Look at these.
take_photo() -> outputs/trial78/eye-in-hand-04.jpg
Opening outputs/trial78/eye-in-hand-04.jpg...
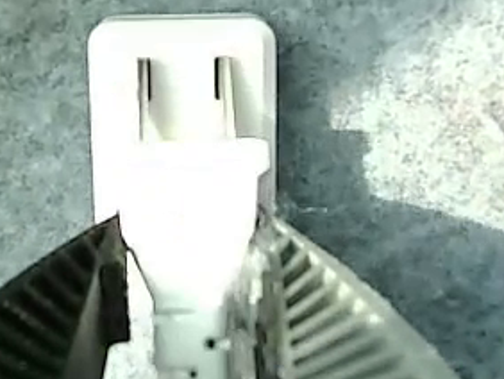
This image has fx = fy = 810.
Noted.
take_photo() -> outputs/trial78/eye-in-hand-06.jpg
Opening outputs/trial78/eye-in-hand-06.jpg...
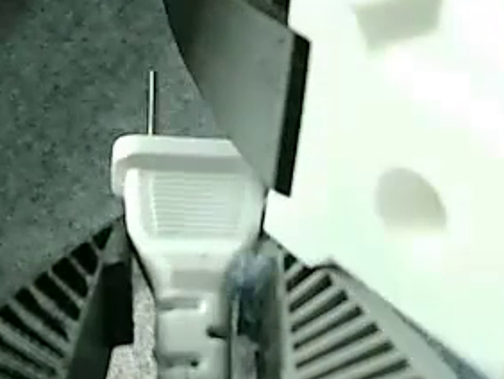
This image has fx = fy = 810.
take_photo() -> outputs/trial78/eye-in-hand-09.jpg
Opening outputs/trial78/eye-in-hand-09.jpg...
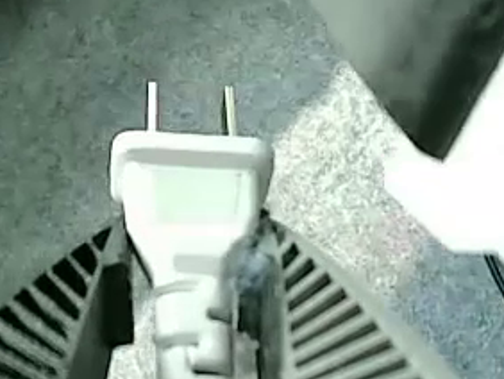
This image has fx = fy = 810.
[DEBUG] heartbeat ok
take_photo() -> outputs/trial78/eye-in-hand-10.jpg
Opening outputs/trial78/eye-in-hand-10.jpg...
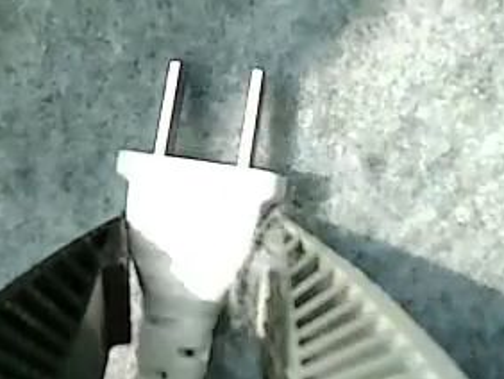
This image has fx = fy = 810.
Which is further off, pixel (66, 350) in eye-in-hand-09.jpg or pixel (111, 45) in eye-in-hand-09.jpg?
Farther: pixel (111, 45) in eye-in-hand-09.jpg

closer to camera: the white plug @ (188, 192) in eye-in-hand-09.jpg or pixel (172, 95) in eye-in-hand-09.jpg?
The white plug @ (188, 192) in eye-in-hand-09.jpg is closest.

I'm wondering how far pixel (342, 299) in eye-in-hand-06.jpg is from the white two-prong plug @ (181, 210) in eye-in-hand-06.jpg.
roughly 1.2 inches

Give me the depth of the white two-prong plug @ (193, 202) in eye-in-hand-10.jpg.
Estimated at 4.8 inches.

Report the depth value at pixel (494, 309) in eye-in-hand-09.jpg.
14.5 inches from the camera.

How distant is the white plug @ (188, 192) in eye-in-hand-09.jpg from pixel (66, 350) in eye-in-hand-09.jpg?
Close to 1.5 inches.

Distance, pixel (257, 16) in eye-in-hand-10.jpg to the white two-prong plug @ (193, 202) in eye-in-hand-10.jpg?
That's roughly 1.2 inches.

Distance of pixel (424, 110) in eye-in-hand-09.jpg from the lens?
I'd estimate 3.1 inches.

